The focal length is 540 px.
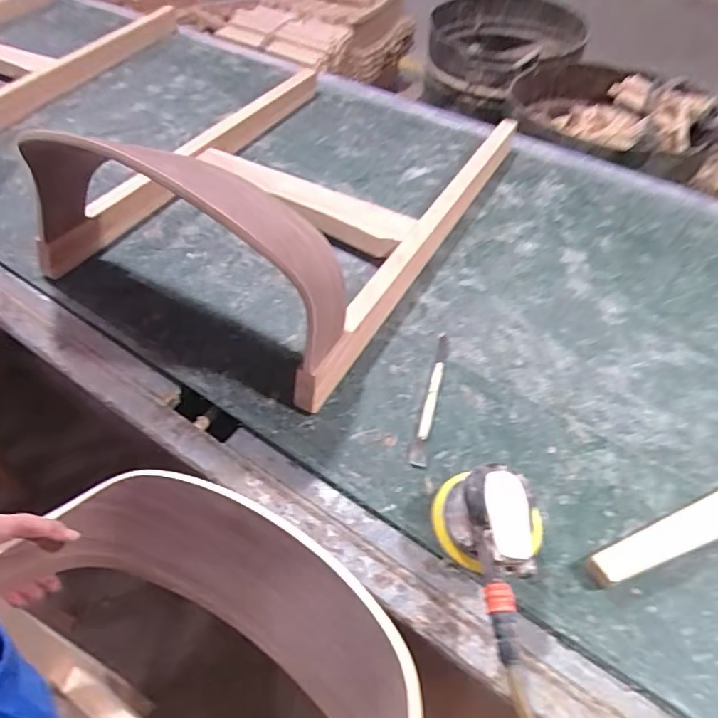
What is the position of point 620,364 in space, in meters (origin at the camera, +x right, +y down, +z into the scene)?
(0.358, 0.008, 0.746)

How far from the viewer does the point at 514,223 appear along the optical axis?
0.933 m

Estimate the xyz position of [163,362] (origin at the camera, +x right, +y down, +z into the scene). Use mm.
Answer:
(-268, 5, 741)

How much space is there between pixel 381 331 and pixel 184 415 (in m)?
0.290

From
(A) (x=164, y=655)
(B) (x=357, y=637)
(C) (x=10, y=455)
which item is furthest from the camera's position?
(C) (x=10, y=455)

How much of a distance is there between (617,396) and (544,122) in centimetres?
134.8

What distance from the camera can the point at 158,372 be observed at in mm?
732

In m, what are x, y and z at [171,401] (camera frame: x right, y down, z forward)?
(-0.249, 0.057, 0.720)

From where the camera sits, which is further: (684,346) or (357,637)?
(684,346)

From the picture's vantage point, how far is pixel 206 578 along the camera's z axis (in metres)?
0.641

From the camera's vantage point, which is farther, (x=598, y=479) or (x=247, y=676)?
(x=247, y=676)

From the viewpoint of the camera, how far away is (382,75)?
2272 millimetres

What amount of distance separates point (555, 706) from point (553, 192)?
810 millimetres

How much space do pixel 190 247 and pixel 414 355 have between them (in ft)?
1.372

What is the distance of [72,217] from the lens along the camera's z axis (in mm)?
880

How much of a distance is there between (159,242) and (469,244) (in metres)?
0.517

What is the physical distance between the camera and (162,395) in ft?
2.360

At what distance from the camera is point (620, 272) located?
0.864 meters

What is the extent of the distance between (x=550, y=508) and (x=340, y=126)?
0.837 metres

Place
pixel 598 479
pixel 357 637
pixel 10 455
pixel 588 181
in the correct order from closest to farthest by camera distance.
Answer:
pixel 357 637 < pixel 598 479 < pixel 588 181 < pixel 10 455

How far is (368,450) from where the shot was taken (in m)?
0.667

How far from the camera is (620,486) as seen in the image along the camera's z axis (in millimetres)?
637

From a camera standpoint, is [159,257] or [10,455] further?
[10,455]
